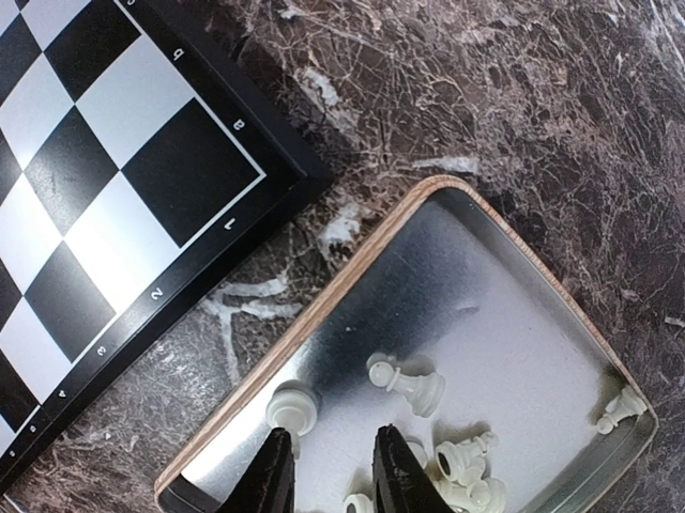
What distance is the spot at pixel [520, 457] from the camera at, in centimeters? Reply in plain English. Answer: Somewhere near 12.8cm.
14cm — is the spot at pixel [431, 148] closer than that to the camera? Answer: Yes.
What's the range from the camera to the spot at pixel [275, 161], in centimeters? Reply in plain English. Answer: Estimated at 9.7cm.
